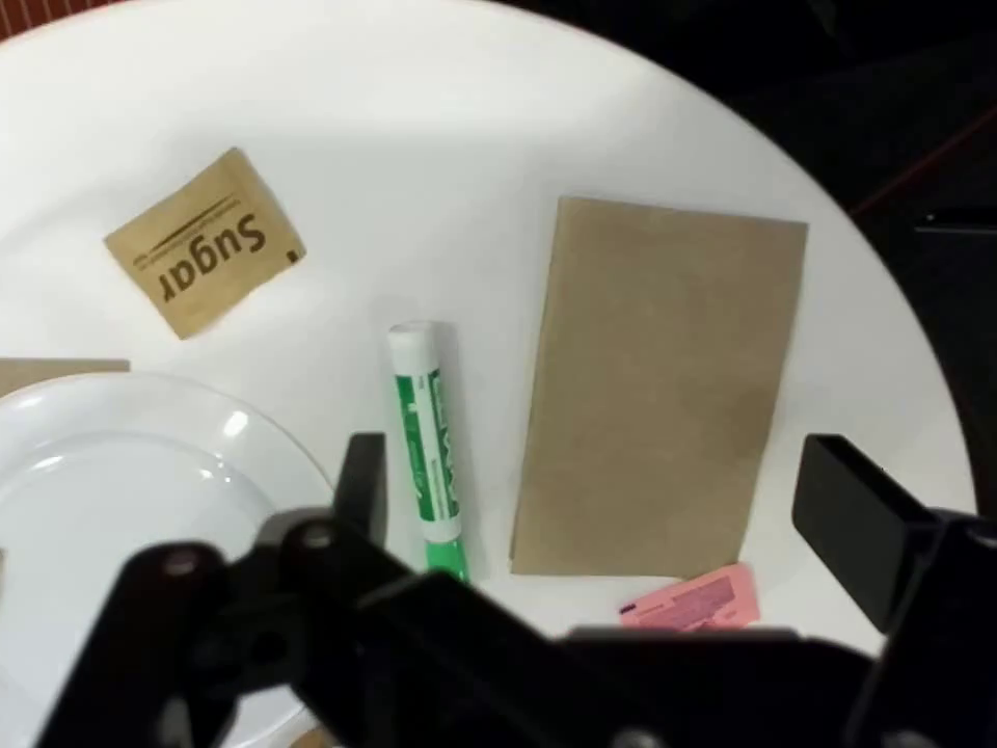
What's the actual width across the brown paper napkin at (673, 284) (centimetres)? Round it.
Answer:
Roughly 11 centimetres.
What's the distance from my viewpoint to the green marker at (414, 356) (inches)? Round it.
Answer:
Roughly 12 inches.
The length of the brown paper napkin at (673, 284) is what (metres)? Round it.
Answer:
Roughly 0.16 metres.
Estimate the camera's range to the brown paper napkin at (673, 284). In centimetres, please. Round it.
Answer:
Roughly 31 centimetres.
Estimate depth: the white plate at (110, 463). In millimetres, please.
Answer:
Roughly 314 millimetres.
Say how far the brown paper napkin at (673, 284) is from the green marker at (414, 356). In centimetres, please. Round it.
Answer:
Roughly 11 centimetres.
